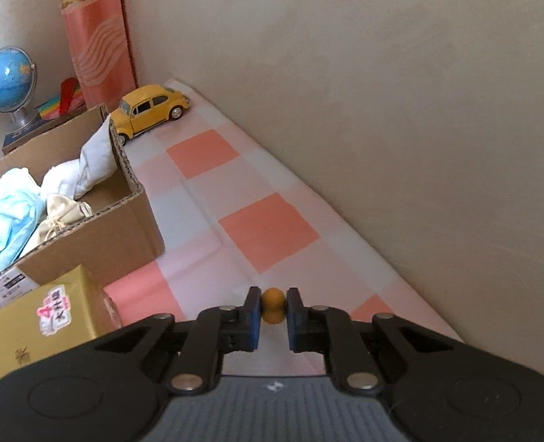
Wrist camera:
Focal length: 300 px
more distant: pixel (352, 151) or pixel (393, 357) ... pixel (352, 151)
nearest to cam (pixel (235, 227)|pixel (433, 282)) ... pixel (433, 282)
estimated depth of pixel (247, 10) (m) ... 0.210
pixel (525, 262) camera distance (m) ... 0.115
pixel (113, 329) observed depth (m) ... 0.138
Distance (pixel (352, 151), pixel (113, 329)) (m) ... 0.186
